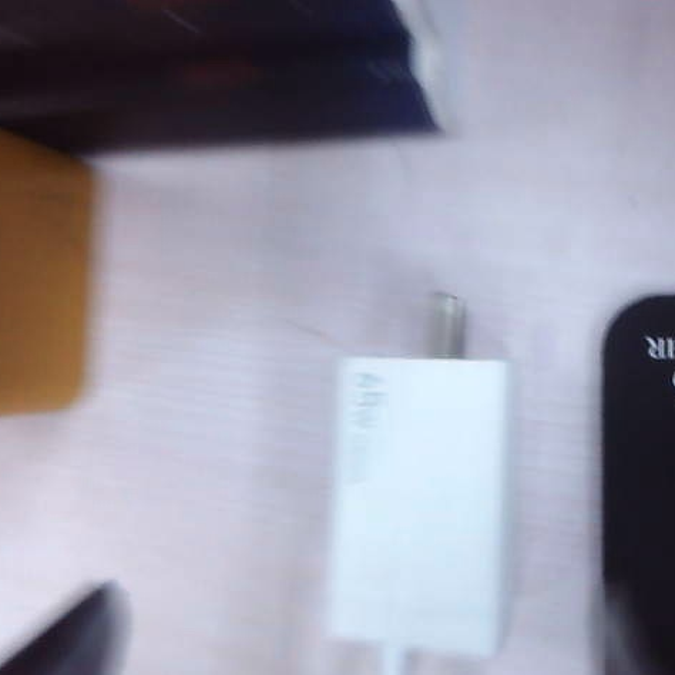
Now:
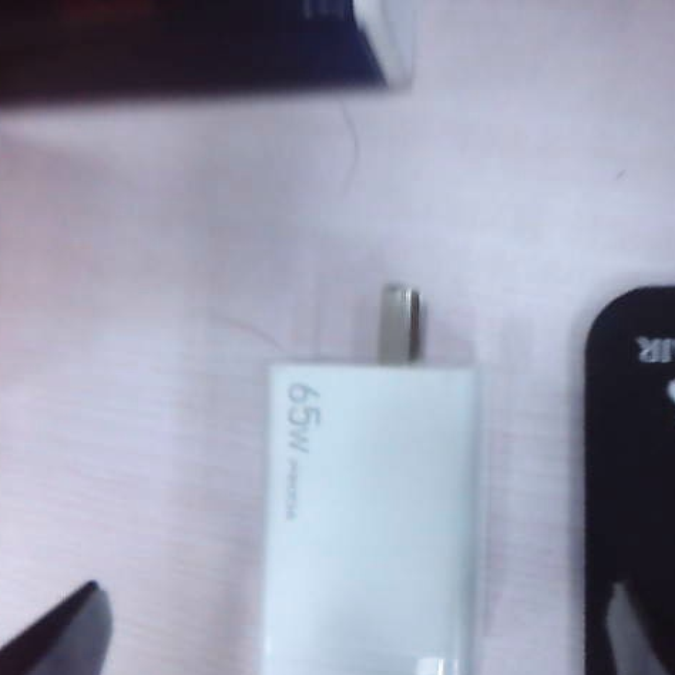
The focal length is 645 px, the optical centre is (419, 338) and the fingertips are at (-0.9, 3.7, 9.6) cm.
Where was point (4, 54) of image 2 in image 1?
[123, 109]
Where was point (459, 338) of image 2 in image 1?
[494, 339]
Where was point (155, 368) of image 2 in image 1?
[236, 367]
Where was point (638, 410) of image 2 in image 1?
[647, 401]
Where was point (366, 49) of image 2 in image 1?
[422, 103]
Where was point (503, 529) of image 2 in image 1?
[532, 505]
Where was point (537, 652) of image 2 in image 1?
[560, 611]
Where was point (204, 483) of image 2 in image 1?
[277, 465]
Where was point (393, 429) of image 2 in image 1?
[442, 409]
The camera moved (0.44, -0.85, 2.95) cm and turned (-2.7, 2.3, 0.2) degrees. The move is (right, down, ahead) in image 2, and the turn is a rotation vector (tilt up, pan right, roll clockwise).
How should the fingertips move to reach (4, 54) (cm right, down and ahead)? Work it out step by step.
Same point in image 1: (123, 109)
Lens distortion: small
Without the rotation = (123, 109) rotated by (2.7, -2.3, -0.2) degrees = (84, 70)
Disparity in x = 84 - 4 = 80 px
Pixels from centre = 84 - 419 = -335 px
Depth = (focal length · move right - pixels from centre · move ahead) / disparity = (645 · 0.44 - (-335) · 2.95) / 80 = (283.8 - (-988.25)) / 80 = 1272.05 / 80 = 15.9 cm
Right of the camera = (x - centre x) · depth / focal length = (4 - 419) · 15.9 / 645 = -10.2 cm
Down from the camera = (y - centre y) · depth / focal length = (54 - 338) · 15.9 / 645 = -7.0 cm
From the fingertips = (right, down, depth) - fingertips = (-10.2, -7.0, 15.9) - (-0.9, 3.7, 9.6) = (-9.3, -10.7, 6.3) cm
Between the fingers? no
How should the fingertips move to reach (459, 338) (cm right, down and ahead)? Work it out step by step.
Same point in image 1: (494, 339)
Lens distortion: small
Without the rotation = (494, 339) rotated by (2.7, -2.3, -0.2) degrees = (468, 308)
Disparity in y = 308 - 338 = -30 px
Pixels from centre = 308 - 338 = -30 px
Depth = (focal length · move down - pixels from centre · move ahead) / disparity = (645 · (-0.85) - (-30) · 2.95) / (-30) = (-548.25 - (-88.5)) / (-30) = -459.75 / (-30) = 15.3 cm
Right of the camera = (x - centre x) · depth / focal length = (459 - 419) · 15.3 / 645 = 0.9 cm
Down from the camera = (y - centre y) · depth / focal length = (338 - 338) · 15.3 / 645 = 0.0 cm
From the fingertips = (right, down, depth) - fingertips = (0.9, 0.0, 15.3) - (-0.9, 3.7, 9.6) = (1.8, -3.7, 5.7) cm
Between the fingers? no
